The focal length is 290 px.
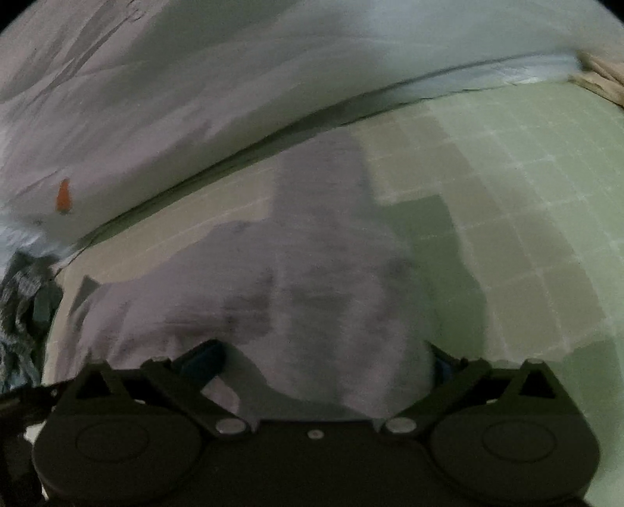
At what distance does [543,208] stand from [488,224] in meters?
0.044

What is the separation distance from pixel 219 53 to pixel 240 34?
3.0 cm

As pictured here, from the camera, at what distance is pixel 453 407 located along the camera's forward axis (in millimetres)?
61

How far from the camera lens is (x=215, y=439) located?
0.163 feet

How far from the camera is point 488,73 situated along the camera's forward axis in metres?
0.227

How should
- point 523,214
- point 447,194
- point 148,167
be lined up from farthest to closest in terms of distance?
point 148,167, point 447,194, point 523,214

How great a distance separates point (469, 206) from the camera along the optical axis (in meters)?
0.167

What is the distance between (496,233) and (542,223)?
3.5 cm

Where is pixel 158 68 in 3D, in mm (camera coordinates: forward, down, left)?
(220, -213, 170)

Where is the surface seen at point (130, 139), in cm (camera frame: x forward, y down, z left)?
(29.0, -16.5, 24.0)

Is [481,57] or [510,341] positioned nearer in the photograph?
[510,341]

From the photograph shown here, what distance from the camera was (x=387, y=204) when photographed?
193mm

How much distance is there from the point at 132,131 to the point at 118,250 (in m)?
0.162

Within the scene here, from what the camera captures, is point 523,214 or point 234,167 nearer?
point 523,214

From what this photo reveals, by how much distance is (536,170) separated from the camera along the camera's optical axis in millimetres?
158

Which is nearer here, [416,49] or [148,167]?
[416,49]

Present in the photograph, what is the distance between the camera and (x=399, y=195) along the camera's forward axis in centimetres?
19.2

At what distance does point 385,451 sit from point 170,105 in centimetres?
36.1

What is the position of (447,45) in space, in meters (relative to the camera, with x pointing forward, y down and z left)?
(0.216, -0.236, -0.137)

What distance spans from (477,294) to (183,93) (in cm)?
33.5

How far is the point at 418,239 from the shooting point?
170mm

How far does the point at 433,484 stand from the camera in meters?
0.037

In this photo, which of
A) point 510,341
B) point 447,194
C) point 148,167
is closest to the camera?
point 510,341
